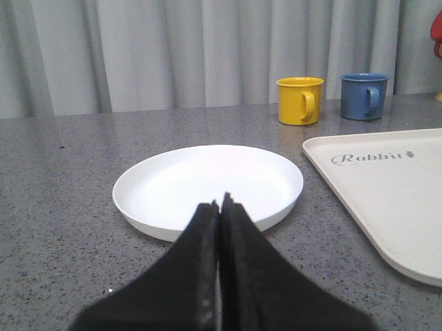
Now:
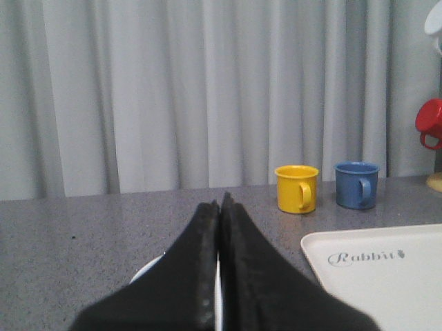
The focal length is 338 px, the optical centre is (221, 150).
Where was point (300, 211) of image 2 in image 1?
[302, 122]
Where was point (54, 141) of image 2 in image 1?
[38, 55]
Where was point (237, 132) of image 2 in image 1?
[235, 45]
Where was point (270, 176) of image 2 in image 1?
[270, 94]
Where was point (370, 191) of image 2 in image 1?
[378, 99]
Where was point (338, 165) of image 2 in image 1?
[345, 76]
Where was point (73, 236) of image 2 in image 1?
[62, 146]
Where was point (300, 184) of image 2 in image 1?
[303, 93]
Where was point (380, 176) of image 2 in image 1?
[387, 93]
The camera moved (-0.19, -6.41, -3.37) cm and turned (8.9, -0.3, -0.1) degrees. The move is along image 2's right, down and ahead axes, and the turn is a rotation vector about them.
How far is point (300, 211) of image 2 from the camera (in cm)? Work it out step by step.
In image 1: (302, 122)
Lens distortion: small
Without the rotation = (302, 122) rotated by (-8.9, 0.3, 0.1) degrees = (304, 175)
Shift in y = 175 - 211 = -36 px
Pixels from centre = 175 - 150 = 25 px
Depth = (focal length * move down - pixels from centre * move ahead) / shift = (338 * (-6.41) - 25 * (-3.37)) / (-36) = (-2166.58 - (-84.25)) / (-36) = -2082.33 / (-36) = 57.8 cm
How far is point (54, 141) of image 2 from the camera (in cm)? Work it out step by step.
In image 1: (38, 55)
Lens distortion: small
Without the rotation = (38, 55) rotated by (-8.9, 0.3, 0.1) degrees = (46, 110)
Shift in y = 110 - 141 = -31 px
Pixels from centre = 110 - 150 = -40 px
Depth = (focal length * move down - pixels from centre * move ahead) / shift = (338 * (-6.41) - (-40) * (-3.37)) / (-31) = (-2166.58 - 134.8) / (-31) = -2301.38 / (-31) = 74.2 cm
